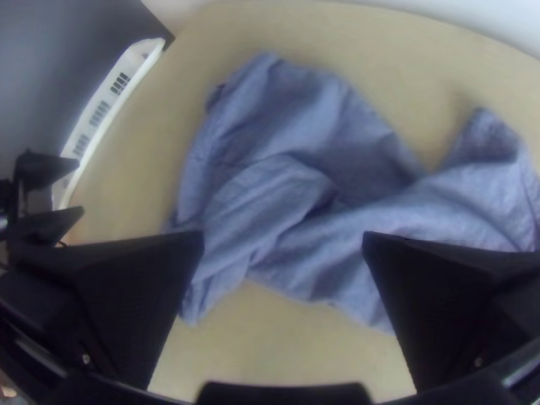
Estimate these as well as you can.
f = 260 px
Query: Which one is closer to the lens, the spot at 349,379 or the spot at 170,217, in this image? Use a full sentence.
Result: Of the spot at 349,379 and the spot at 170,217, the camera is closer to the spot at 349,379.
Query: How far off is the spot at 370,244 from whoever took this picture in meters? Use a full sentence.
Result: Relative to the camera, the spot at 370,244 sits at a depth of 0.097 m.
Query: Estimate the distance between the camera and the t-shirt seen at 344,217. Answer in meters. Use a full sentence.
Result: Seen from the camera, the t-shirt seen at 344,217 lies at a depth of 0.186 m.
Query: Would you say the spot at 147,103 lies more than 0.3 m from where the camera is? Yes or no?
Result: Yes
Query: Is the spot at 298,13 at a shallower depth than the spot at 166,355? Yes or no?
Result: No
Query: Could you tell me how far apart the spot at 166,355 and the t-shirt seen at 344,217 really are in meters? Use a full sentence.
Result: The straight-line distance between the spot at 166,355 and the t-shirt seen at 344,217 is 0.267 m.
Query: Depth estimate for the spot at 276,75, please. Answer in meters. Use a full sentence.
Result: The camera's distance to the spot at 276,75 comes out to 0.270 m.
